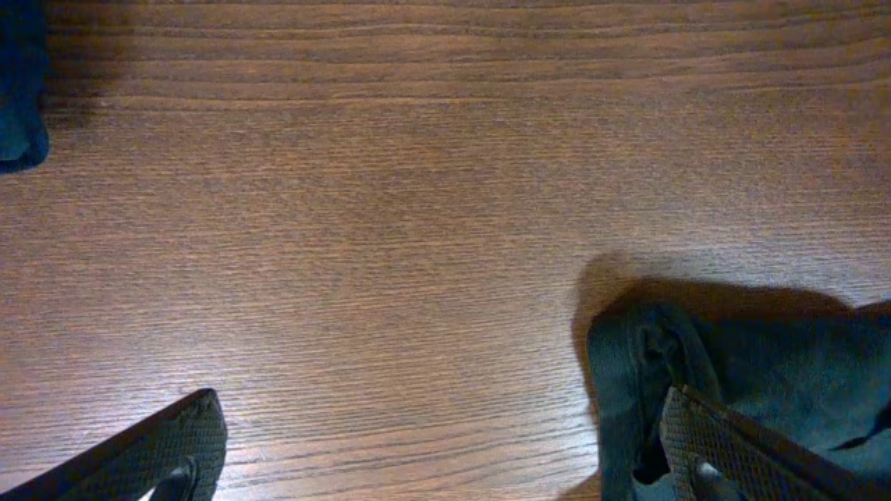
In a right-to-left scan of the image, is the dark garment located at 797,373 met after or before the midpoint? before
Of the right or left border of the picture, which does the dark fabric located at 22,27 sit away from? right
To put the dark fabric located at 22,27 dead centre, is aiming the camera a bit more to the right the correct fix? no
